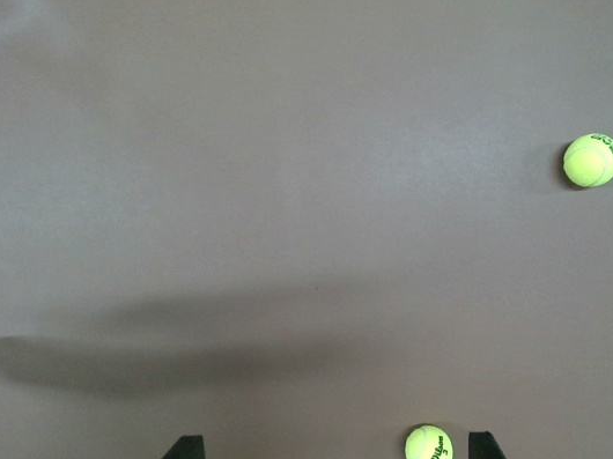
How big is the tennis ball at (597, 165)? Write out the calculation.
Actual size ≈ 6.5 cm
Edges: (573, 141), (610, 178)
Size in pixels = √((610 − 573)² + (178 − 141)²) = 52 px
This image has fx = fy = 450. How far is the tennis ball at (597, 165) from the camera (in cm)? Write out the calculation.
Distance = focal length × actual size / size in pixels = 450 × 6.5 / 52 = 56.2 cm
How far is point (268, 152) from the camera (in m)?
0.62
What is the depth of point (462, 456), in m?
0.68
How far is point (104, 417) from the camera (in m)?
0.69
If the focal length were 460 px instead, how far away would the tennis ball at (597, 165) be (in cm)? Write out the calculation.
Distance = focal length × actual size / size in pixels = 460 × 6.5 / 52 = 57.5 cm
